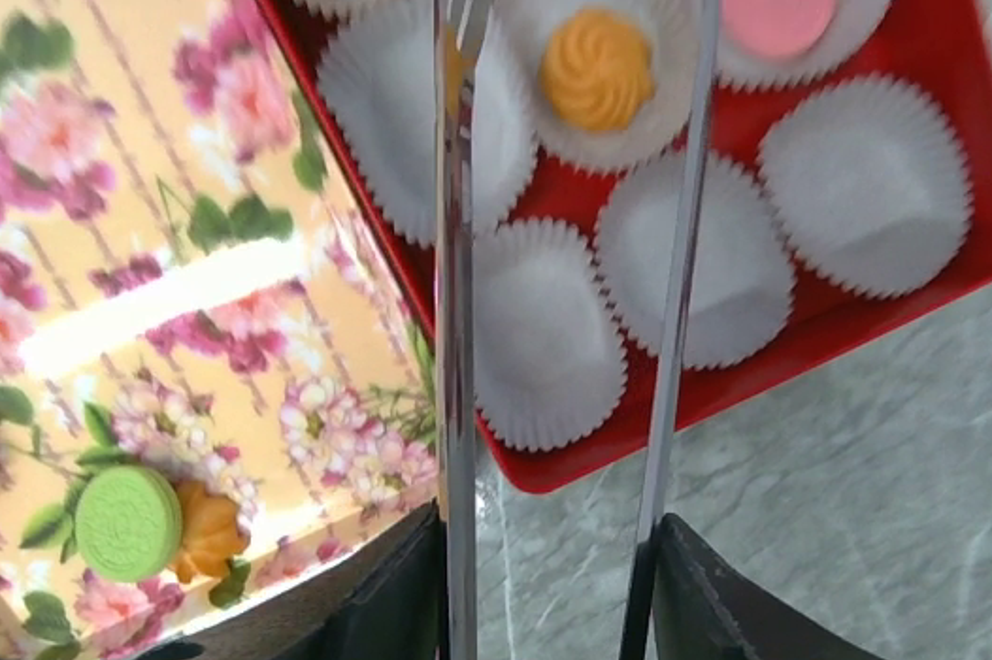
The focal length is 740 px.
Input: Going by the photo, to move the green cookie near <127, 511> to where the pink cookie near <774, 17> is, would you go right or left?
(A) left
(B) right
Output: (B)
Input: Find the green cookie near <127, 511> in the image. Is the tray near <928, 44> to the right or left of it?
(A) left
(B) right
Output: (B)
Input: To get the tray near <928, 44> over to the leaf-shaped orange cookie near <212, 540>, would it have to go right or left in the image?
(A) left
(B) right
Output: (A)
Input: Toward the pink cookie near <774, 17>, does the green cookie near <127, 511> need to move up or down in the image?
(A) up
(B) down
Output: (A)
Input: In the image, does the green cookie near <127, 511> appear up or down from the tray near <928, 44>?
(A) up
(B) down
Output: (B)
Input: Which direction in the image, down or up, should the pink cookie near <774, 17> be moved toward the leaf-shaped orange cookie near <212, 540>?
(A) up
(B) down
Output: (B)
